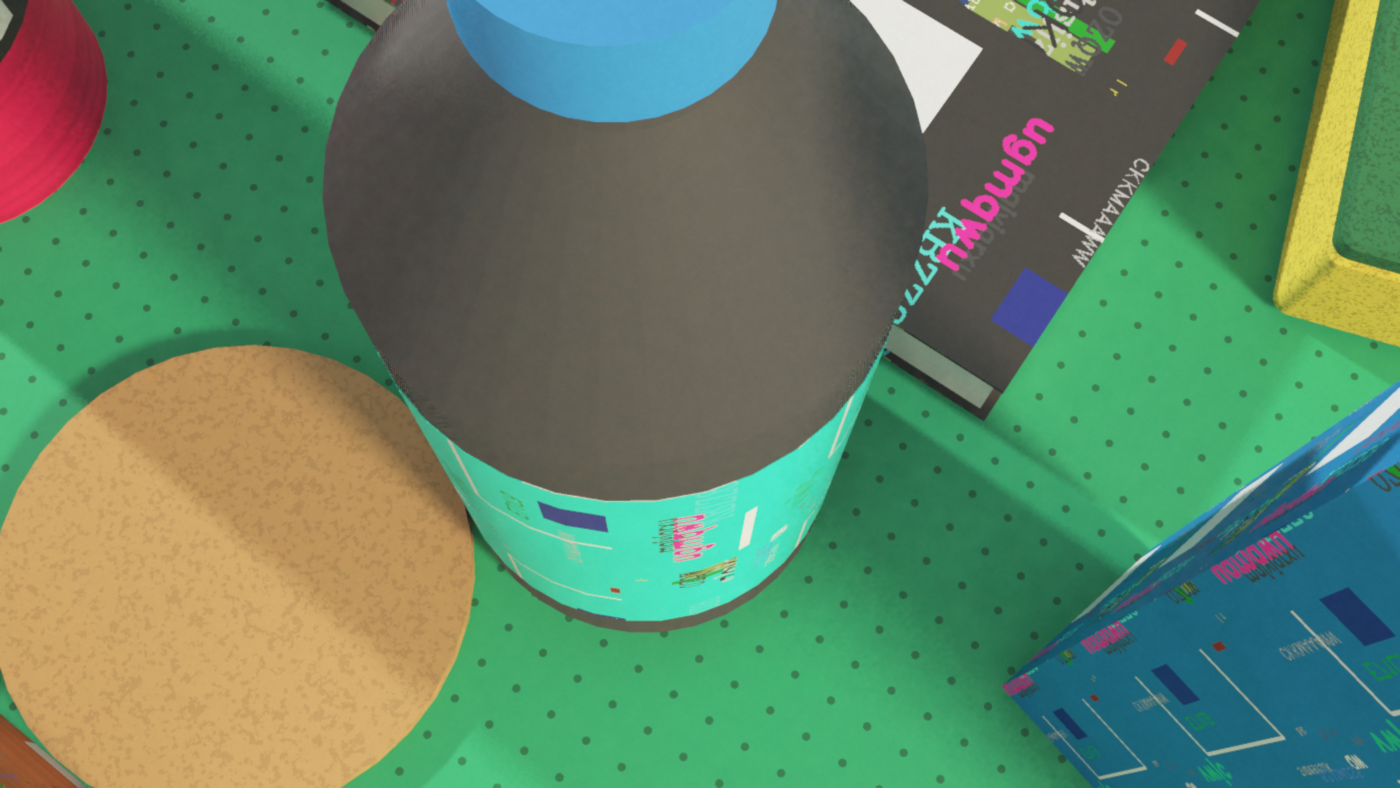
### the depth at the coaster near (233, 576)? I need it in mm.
286 mm

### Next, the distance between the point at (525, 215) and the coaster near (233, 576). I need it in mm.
161 mm

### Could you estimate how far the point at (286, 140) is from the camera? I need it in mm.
316 mm

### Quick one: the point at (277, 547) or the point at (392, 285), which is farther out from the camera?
The point at (277, 547)

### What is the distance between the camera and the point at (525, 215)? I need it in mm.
149 mm

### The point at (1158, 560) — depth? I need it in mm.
250 mm

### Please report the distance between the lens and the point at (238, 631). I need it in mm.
283 mm

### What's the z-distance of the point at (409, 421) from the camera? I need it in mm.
295 mm

